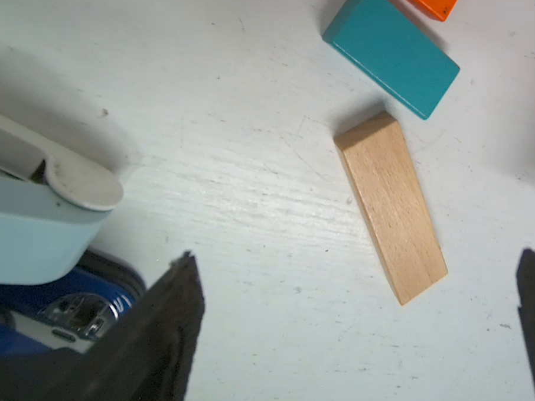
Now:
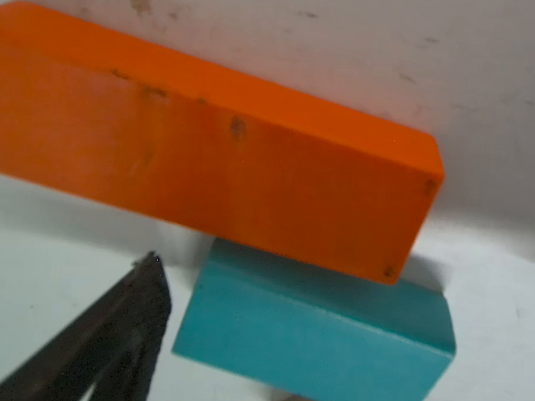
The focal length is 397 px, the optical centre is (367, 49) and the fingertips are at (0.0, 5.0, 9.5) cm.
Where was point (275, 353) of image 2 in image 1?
[383, 49]
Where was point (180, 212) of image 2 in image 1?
out of view
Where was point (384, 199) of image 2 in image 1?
out of view
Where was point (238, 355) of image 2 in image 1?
[362, 47]
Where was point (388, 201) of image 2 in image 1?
out of view
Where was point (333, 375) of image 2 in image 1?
[406, 72]
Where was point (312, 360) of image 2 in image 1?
[400, 59]
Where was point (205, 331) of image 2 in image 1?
[350, 25]
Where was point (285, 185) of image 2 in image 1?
out of view
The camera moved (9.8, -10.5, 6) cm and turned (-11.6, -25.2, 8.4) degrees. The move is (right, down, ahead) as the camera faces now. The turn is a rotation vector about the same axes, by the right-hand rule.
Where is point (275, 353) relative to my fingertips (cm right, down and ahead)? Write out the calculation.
In image 1: (383, 49)
Lens distortion: small
Without the rotation = (383, 49) rotated by (11.6, 25.2, -8.4) degrees = (570, -56)
Shift in y = -56 - 353 = -409 px
Pixels from centre = -56 - 49 = -105 px
Depth = (focal length * move down - pixels from centre * move ahead) / shift = (397 * (-10.5) - (-105) * 6) / (-409) = (-4168.5 - (-630)) / (-409) = -3538.5 / (-409) = 8.7 cm
Right of the camera ~ -2.0 cm
Down from the camera ~ 6.2 cm
Offset = (right, down, depth) - fingertips = (-2.0, 6.2, 8.7) - (0.0, 5.0, 9.5) = (-2.0, 1.2, -0.8) cm
Between the fingers? maybe
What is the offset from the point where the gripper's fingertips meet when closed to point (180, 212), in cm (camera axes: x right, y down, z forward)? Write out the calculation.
In image 1: out of view, so can't triangulate
Depth ~ 8.0 cm
Right of the camera ~ -3.7 cm
Down from the camera ~ 3.1 cm
Offset = (right, down, depth) - fingertips = (-3.7, 3.1, 8.0) - (0.0, 5.0, 9.5) = (-3.7, -1.9, -1.5) cm
Between the fingers? no
